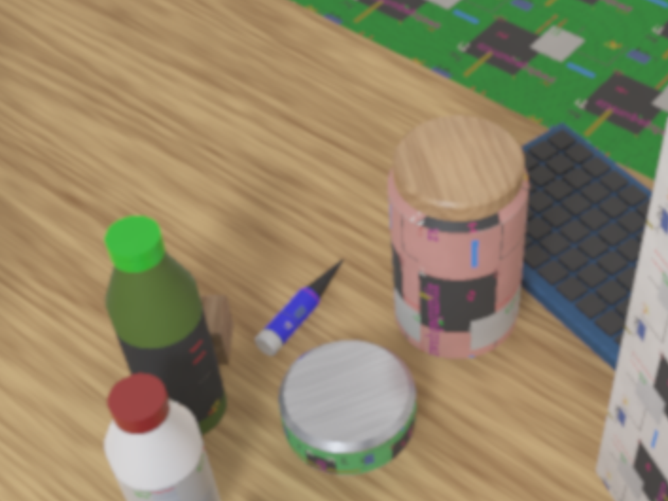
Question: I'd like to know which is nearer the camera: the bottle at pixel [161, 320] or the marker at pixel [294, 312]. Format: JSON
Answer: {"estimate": "bottle"}

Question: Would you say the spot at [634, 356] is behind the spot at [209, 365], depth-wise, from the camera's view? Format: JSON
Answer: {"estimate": false}

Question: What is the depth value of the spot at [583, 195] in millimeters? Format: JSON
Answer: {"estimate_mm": 821}

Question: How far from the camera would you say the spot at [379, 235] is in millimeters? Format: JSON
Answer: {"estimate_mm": 829}

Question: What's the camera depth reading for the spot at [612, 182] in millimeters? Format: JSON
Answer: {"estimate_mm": 825}

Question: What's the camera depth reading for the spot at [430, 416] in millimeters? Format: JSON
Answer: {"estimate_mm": 720}

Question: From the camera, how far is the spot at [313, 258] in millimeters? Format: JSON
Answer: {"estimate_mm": 819}

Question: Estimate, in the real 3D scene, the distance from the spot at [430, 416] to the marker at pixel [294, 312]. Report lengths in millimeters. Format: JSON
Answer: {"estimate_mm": 119}

